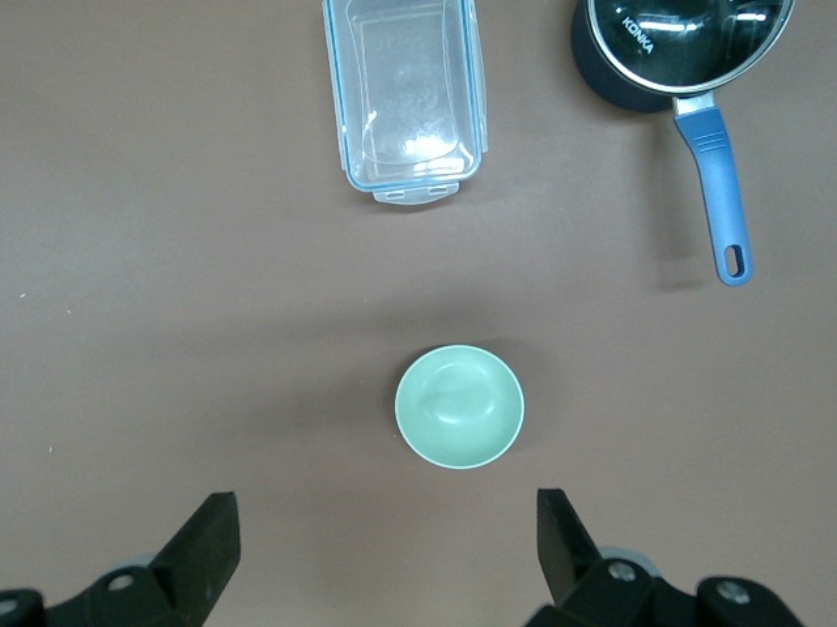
The left/right displacement of the green bowl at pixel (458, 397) relative to the tool tip is 5.6 cm to the right.
Only counting the approach direction, the green bowl is forward of the fingertip plane by 40.4 cm.
